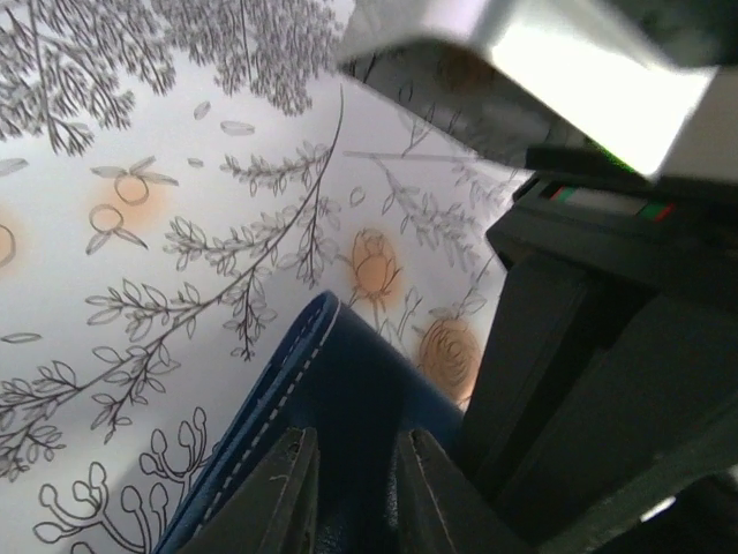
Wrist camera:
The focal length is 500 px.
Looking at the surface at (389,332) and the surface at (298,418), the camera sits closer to the surface at (298,418).
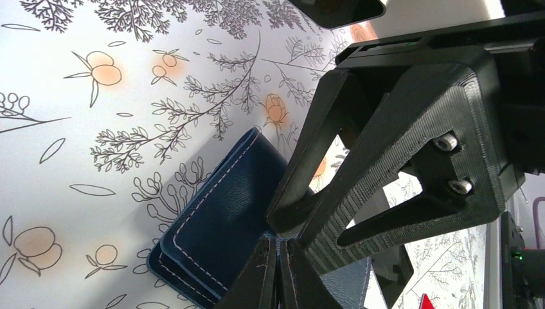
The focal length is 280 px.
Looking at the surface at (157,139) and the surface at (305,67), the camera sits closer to the surface at (157,139).
